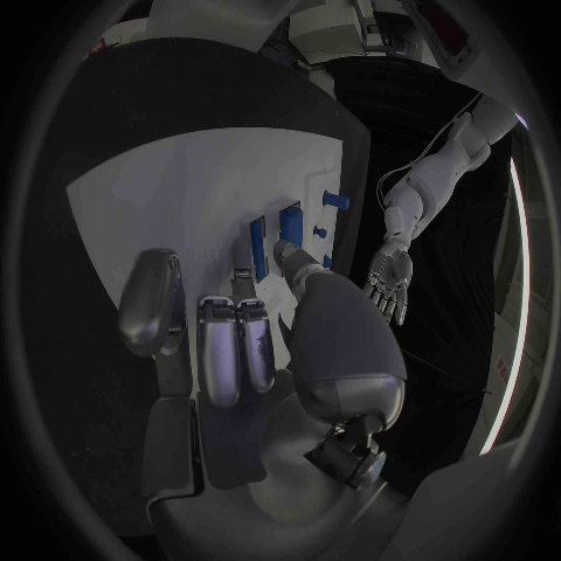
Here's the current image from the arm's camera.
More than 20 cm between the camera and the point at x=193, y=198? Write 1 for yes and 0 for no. 0
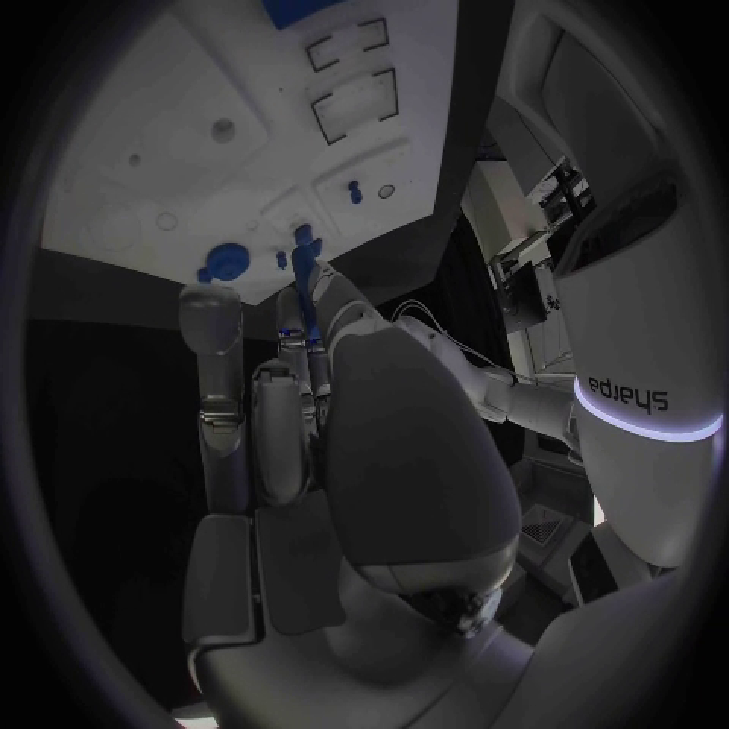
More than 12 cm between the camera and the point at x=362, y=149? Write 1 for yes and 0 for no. 1
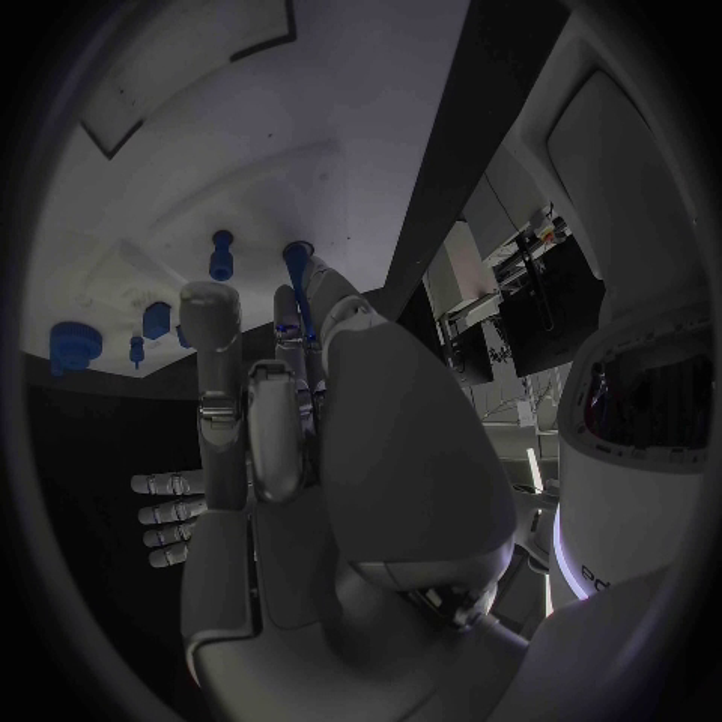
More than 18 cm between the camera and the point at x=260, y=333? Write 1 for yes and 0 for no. 1
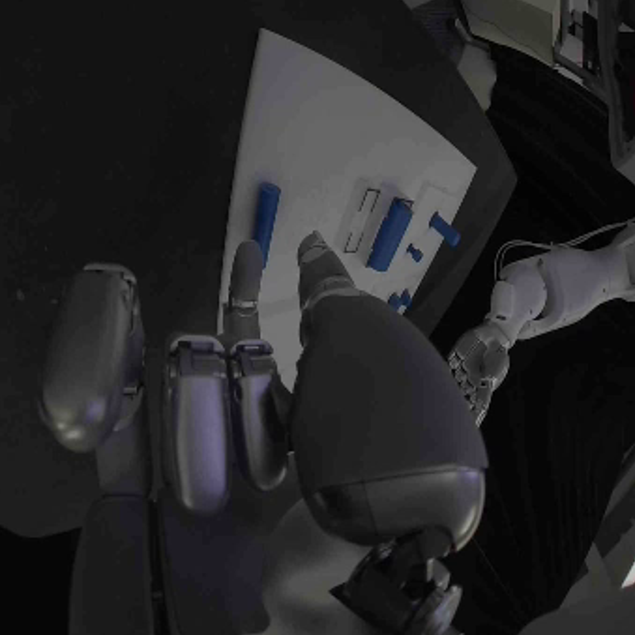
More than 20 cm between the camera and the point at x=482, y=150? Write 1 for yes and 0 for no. 1
